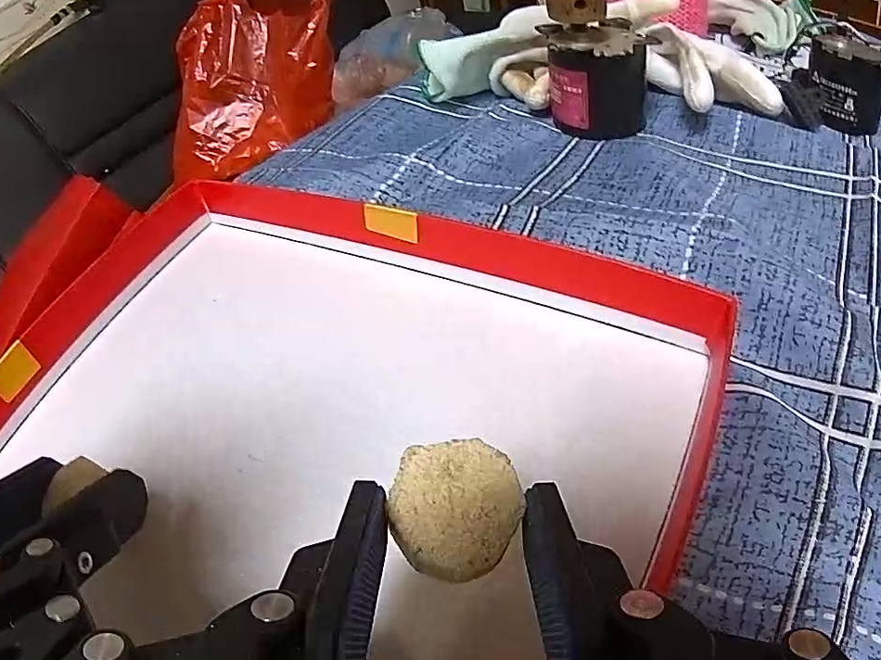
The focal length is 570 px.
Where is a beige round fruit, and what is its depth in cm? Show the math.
Pixel: (457, 501)
Opposite edges: (428, 574), (480, 439)
Size in pixels = √((480 - 428)² + (574 - 439)²) = 145 px
Real size ≈ 3.0 cm
Depth = focal length · real size / size in pixels = 570 · 3.0 / 145 = 11.8 cm
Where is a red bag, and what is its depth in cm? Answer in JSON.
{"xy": [256, 62], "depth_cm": 70.4}
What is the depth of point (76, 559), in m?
0.104
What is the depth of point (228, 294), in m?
0.240
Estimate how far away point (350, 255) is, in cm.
24.5
